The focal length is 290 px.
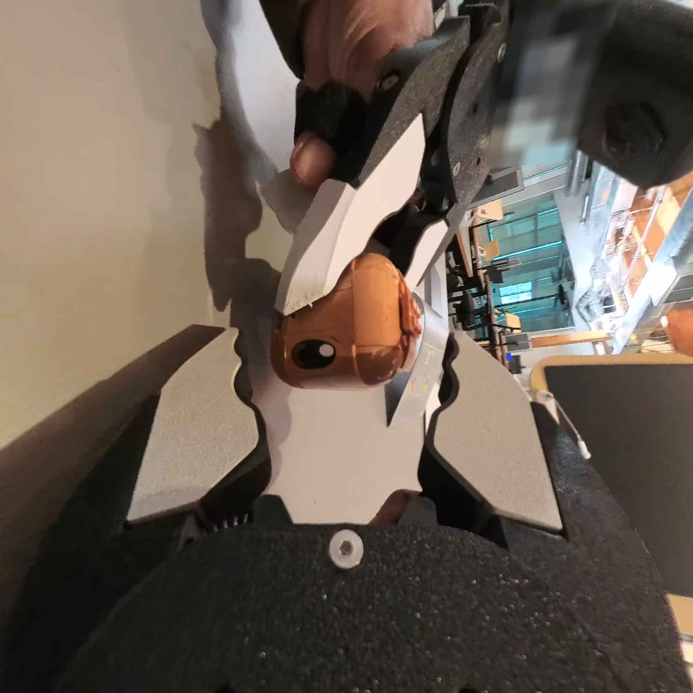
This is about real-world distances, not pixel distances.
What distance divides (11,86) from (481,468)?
0.176m

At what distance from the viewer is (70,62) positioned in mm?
105

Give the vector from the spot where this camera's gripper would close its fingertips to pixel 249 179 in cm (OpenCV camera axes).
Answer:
(-5.8, -9.2, 3.1)

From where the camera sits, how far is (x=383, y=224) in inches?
7.02

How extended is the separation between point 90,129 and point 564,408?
0.572m

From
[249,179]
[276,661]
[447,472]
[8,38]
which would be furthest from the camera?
[249,179]

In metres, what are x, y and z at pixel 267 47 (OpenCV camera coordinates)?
(-0.057, -0.214, 0.208)

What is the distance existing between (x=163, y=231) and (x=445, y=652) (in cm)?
15.7

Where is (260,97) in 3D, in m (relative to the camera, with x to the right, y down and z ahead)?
(-0.057, -0.167, 0.195)

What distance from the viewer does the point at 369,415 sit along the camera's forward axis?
0.273 metres

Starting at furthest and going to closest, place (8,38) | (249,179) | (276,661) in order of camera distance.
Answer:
1. (249,179)
2. (8,38)
3. (276,661)

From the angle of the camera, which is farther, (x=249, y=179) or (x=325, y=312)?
(x=249, y=179)

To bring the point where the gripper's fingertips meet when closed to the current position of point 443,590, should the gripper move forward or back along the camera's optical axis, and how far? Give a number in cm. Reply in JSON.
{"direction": "back", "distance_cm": 9.9}

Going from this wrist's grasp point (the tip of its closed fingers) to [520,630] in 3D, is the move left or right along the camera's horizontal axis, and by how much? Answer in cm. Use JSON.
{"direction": "right", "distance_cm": 2.5}

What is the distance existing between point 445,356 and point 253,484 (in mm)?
82

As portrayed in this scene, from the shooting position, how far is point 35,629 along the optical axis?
0.043m

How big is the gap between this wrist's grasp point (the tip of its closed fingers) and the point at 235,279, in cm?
6.7

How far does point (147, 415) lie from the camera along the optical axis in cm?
7.9

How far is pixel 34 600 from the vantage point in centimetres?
4.6

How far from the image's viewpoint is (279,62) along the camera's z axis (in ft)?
0.719

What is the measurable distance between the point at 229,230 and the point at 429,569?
167 mm

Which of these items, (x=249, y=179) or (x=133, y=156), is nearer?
(x=133, y=156)

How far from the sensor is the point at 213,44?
16.5 centimetres

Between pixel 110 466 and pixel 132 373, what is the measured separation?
0.053m

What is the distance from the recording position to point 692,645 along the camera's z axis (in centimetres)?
145.6

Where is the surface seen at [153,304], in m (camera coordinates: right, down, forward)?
(-0.079, -0.017, 0.119)

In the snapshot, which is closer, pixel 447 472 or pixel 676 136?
pixel 447 472
